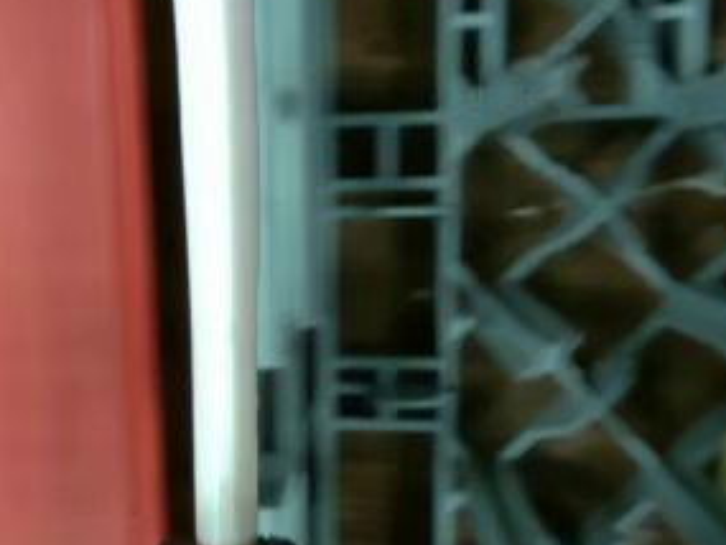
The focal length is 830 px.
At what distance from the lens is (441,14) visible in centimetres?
24.6

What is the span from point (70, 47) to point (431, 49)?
0.367ft

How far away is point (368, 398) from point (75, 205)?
111 millimetres

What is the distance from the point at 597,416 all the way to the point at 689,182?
0.073 m

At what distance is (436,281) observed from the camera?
255mm

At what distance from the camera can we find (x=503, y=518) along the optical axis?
10.26 inches

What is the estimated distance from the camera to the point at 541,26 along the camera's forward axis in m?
0.245

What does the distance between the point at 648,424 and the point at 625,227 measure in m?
0.059

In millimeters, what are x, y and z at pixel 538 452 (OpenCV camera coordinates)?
(52, 55, 264)

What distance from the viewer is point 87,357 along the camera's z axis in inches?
10.31

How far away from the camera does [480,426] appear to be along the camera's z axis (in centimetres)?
26.1

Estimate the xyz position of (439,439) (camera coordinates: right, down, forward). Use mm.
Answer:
(22, 51, 259)

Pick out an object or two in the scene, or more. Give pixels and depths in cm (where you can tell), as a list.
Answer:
- rack (317,151): 24.9 cm
- fork (212,202)

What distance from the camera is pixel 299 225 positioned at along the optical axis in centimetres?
25.1

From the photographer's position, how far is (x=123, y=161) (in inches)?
9.88
